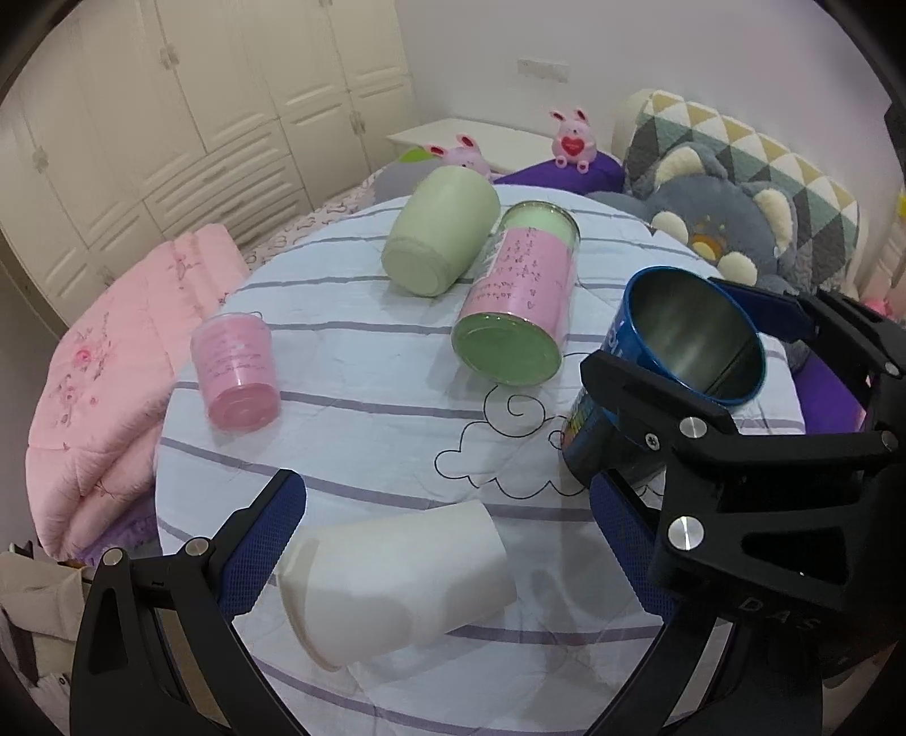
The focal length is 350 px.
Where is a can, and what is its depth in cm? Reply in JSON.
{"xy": [511, 325], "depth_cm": 18.0}
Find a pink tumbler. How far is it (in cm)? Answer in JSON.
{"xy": [231, 349], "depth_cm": 20.9}
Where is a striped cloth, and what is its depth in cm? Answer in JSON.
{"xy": [385, 425], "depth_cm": 21.7}
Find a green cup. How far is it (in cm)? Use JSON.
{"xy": [445, 223], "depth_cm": 24.8}
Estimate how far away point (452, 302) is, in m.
0.274
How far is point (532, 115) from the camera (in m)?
1.116
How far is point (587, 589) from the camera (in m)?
0.142
